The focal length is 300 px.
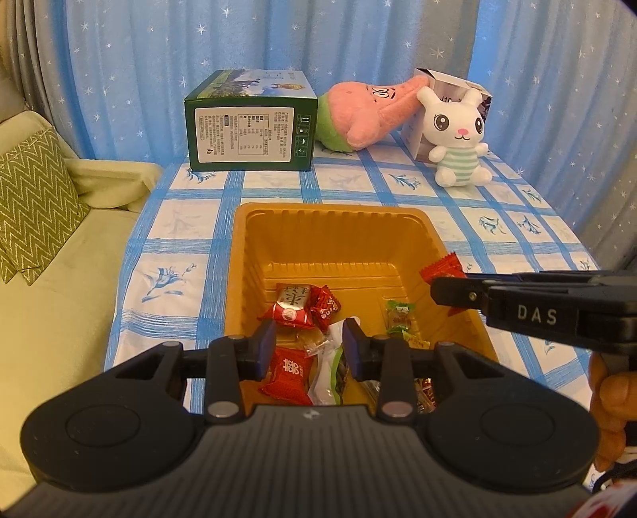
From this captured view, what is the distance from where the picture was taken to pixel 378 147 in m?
0.59

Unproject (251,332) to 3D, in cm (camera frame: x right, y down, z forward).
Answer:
(-4.6, 6.3, 22.6)

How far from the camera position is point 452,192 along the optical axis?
0.49 m

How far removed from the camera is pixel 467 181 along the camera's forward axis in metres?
0.49

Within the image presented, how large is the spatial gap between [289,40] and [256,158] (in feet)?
1.46

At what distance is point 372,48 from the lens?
25.25 inches

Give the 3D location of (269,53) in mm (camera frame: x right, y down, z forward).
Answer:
(-111, -538, 672)

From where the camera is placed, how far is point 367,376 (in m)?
0.10

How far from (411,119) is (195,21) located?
62.6 centimetres

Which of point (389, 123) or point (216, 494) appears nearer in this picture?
point (216, 494)

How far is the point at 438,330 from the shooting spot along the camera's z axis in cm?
26.5

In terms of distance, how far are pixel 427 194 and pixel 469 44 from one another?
474 millimetres

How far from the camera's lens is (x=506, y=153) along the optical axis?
72.5 cm

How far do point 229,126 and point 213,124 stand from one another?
2.5 cm

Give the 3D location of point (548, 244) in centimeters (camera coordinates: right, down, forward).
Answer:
(44.3, -1.4, 42.3)

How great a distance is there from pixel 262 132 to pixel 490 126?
687mm

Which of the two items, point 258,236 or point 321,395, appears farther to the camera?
point 258,236

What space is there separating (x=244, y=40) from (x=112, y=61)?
1.649ft

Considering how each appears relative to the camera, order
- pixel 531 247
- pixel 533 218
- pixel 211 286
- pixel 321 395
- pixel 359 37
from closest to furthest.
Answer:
pixel 321 395
pixel 211 286
pixel 531 247
pixel 533 218
pixel 359 37

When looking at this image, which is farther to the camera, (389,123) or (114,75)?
(114,75)

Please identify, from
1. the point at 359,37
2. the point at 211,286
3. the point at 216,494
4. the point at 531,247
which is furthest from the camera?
the point at 359,37

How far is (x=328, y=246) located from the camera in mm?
332

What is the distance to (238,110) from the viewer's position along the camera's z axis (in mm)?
398
